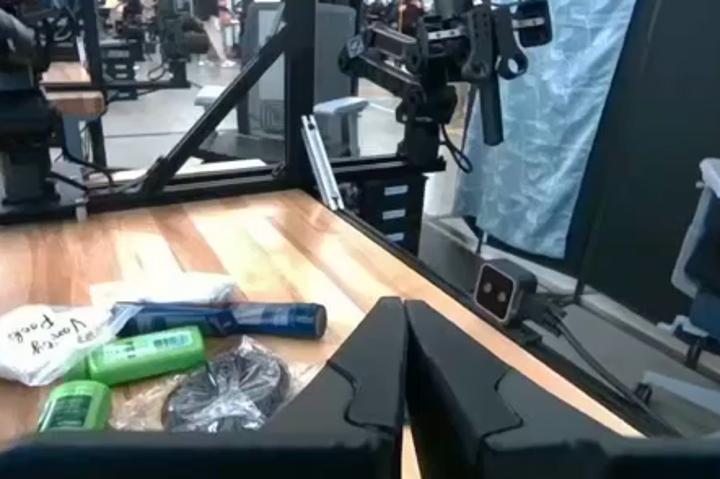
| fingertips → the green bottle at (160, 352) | 324 millimeters |
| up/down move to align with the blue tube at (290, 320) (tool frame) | 158 millimeters down |
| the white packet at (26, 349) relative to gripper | 248 millimeters to the left; 148 millimeters down; 232 millimeters forward |
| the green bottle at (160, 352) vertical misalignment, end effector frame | 155 millimeters down |
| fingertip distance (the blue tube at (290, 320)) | 342 millimeters |
